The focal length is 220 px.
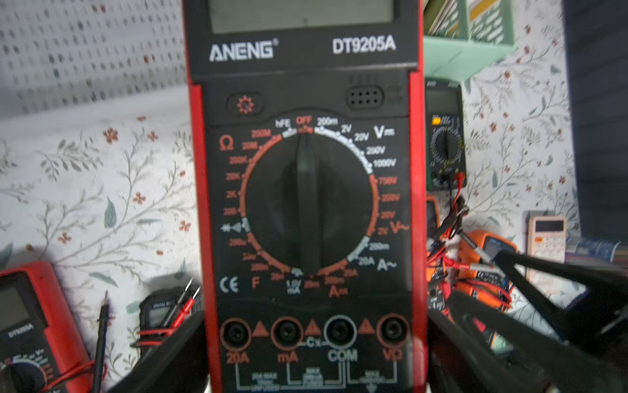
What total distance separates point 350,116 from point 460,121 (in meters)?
0.378

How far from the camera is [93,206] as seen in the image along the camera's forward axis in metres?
0.263

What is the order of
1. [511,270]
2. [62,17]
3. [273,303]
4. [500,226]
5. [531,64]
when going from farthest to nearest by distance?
[531,64]
[500,226]
[62,17]
[511,270]
[273,303]

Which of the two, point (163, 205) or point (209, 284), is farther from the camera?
point (163, 205)

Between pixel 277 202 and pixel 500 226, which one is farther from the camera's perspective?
pixel 500 226

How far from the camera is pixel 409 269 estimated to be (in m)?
0.070

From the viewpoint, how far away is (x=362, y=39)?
0.231ft

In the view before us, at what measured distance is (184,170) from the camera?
0.286 m

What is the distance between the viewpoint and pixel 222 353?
0.234 feet

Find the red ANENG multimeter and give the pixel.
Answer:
(306,190)

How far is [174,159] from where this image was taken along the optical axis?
284mm

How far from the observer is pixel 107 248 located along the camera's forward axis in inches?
10.44

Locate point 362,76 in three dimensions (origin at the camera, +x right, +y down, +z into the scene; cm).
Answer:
(1.6, -3.6, 7.1)

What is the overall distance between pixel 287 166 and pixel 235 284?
0.039m

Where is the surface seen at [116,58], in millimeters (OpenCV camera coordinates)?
(-242, -159, 270)

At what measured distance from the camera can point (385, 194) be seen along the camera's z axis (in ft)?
0.231

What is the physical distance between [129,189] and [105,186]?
0.026m

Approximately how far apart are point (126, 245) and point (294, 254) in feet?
0.994
